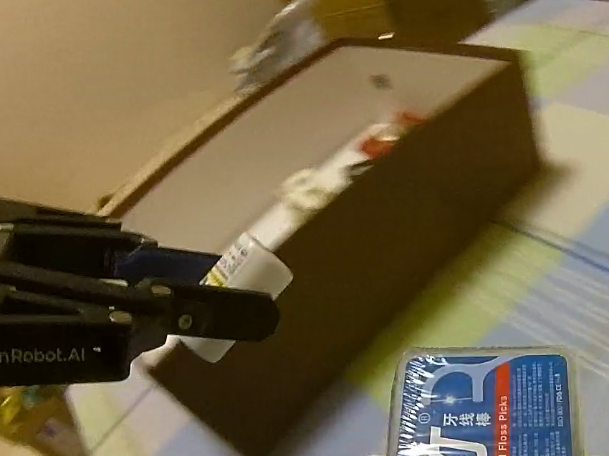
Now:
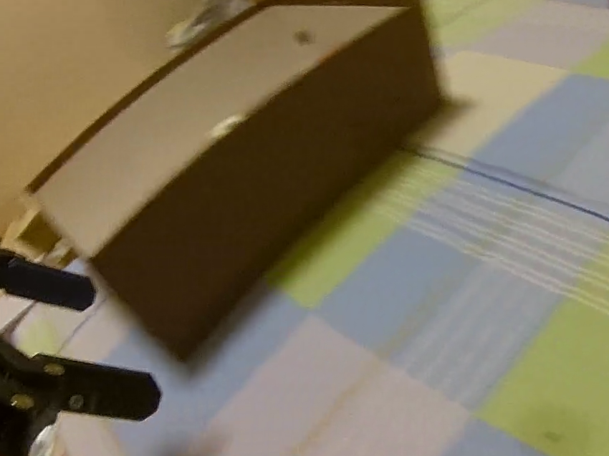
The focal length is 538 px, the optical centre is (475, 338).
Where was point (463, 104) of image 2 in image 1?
[562, 171]
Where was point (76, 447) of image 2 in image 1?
out of view
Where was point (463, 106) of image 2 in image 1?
[562, 172]
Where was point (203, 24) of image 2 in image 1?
[269, 50]
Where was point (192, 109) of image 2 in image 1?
[259, 159]
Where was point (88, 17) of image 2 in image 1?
[149, 36]
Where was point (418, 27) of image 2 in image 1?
[517, 85]
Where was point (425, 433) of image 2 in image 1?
out of view
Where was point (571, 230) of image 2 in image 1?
out of view
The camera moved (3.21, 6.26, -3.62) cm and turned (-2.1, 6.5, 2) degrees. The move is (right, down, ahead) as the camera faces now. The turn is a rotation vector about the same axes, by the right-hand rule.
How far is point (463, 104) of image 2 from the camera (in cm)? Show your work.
Same point in image 1: (562, 171)
Lens distortion: too large to triangulate
Estimated depth ≈ 49.6 cm
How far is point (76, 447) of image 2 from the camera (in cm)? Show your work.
Same point in image 1: out of view, so can't triangulate
Estimated depth ≈ 33.9 cm
